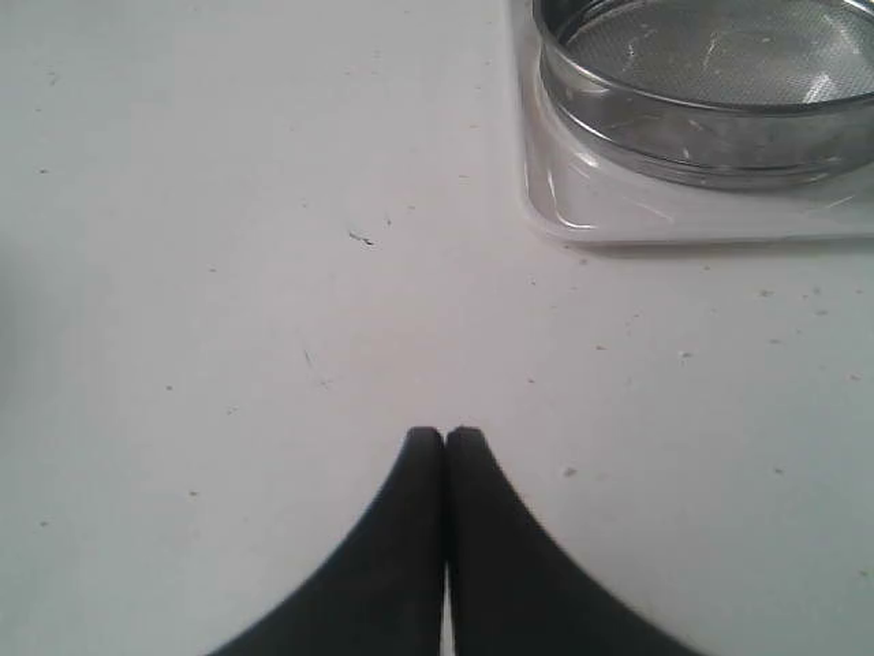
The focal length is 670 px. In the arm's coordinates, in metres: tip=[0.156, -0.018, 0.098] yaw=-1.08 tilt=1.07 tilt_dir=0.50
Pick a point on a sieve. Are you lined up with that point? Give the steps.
Sieve: pixel (660, 116)
Spot straight below the gripper: (445, 639)
Error right in the picture ≈ 0.097 m
Error up in the picture ≈ 0.199 m
Picture right, in the arm's axes = (cos(yaw), sin(yaw)) = (cos(-1.08), sin(-1.08)) = (0.471, -0.882)
Picture up, in the arm's axes = (-sin(yaw), cos(yaw)) = (0.882, 0.471)
Move = error right × picture right + error up × picture up = 0.097 × (0.471, -0.882) + 0.199 × (0.882, 0.471) = (0.221, 0.008) m
New position = tip + move = (0.156, -0.018) + (0.221, 0.008) = (0.377, -0.010) m
Length of the move = √(0.221² + 0.008²) = 0.221 m
Lined up (within 0.02 m)? 0.221 ≥ 0.02, so no
